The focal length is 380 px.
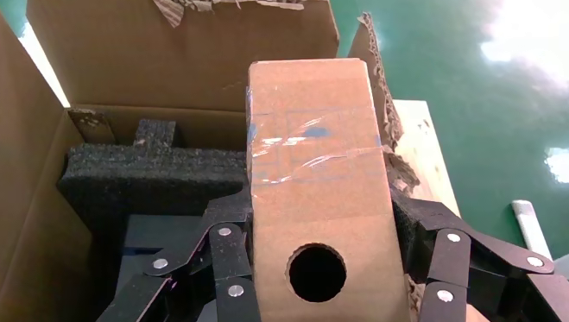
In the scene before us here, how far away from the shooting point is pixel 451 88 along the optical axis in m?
1.617

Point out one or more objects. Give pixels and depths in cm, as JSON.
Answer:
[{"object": "box", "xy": [317, 185], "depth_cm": 13.2}]

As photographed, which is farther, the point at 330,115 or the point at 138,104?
the point at 138,104

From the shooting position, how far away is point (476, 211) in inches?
52.98

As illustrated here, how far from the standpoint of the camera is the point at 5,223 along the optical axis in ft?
1.000

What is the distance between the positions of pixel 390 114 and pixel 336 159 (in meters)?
0.143

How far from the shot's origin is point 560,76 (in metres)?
1.746

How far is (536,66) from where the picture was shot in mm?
1757

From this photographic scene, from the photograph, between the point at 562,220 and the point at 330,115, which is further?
the point at 562,220

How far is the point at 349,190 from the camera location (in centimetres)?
13.1

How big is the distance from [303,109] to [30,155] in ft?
1.010

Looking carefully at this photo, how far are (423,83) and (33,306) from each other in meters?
1.582

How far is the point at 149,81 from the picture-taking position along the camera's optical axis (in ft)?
1.307

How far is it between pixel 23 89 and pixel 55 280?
19.0 centimetres

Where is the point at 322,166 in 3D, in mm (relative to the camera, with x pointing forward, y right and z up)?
(134, 14, -2)

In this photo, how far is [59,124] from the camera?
39.4 centimetres

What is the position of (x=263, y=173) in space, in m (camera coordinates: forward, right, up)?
(0.133, -0.007, -0.004)

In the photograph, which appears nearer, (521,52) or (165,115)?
(165,115)
